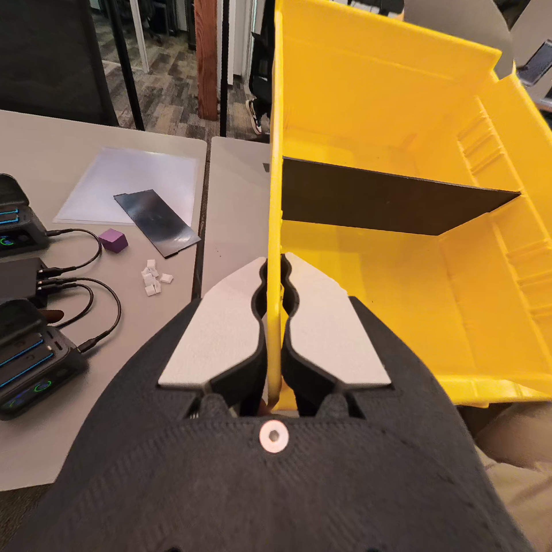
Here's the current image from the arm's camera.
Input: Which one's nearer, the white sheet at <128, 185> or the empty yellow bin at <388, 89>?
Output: The empty yellow bin
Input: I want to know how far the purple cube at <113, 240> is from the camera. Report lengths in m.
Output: Approximately 0.357 m
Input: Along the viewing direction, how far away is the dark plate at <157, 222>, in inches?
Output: Approximately 17.0 in
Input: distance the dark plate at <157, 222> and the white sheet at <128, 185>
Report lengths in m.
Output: Approximately 0.137 m
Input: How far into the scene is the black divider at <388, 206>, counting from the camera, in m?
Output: Approximately 0.198 m
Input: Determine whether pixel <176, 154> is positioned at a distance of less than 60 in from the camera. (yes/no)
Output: Yes
